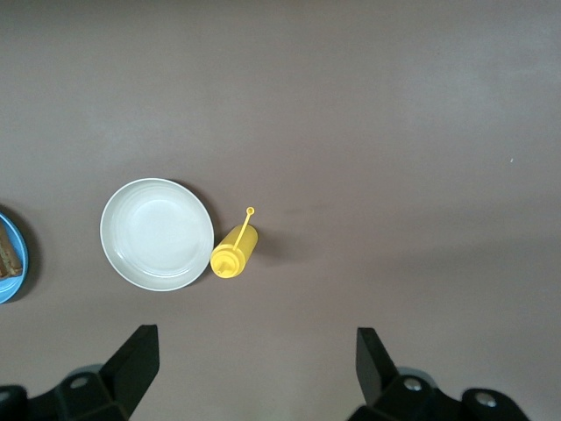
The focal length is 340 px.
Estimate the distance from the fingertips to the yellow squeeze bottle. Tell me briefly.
My estimate: 282mm.
